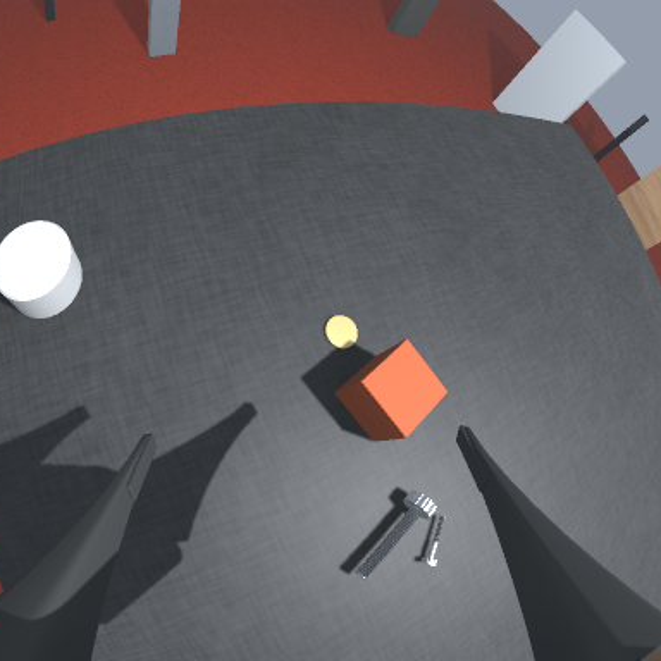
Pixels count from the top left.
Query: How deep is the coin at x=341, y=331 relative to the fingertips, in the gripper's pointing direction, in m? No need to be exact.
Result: About 0.11 metres.
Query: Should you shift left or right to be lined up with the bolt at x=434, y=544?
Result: From what I can see, right.
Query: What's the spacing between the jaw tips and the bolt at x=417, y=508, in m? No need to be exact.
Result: Looks like 0.12 metres.
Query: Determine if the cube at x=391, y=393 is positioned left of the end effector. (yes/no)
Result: No.
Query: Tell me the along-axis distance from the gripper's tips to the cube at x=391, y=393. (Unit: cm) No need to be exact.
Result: 6 centimetres in the pointing direction.
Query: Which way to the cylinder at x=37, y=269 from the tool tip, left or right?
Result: Left, I think.
